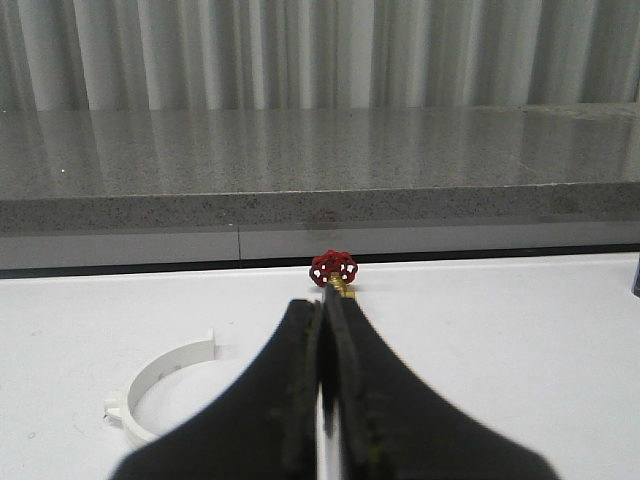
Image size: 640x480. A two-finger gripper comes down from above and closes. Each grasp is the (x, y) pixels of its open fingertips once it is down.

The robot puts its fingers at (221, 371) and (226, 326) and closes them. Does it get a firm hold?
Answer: No

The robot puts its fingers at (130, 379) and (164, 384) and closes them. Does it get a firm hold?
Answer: Yes

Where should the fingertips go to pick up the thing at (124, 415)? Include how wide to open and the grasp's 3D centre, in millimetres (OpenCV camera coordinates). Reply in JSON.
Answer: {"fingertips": [[128, 371], [185, 378]], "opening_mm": 51, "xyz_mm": [-134, 129, 405]}

